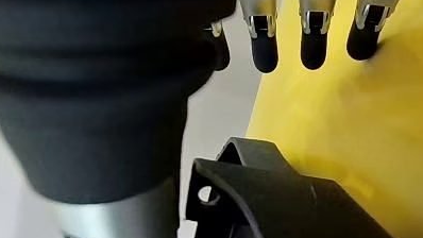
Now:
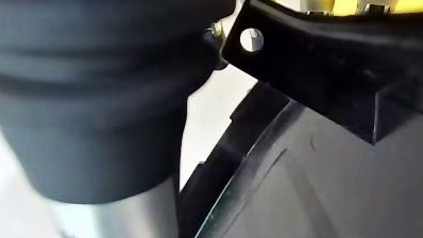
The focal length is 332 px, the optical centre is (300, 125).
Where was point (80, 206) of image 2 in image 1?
on the gripper
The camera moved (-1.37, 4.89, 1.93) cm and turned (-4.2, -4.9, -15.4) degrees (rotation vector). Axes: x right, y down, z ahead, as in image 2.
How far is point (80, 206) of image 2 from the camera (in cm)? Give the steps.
Match in image 1: it moves with the camera, so can't triangulate
Estimated depth ≈ 6.4 cm
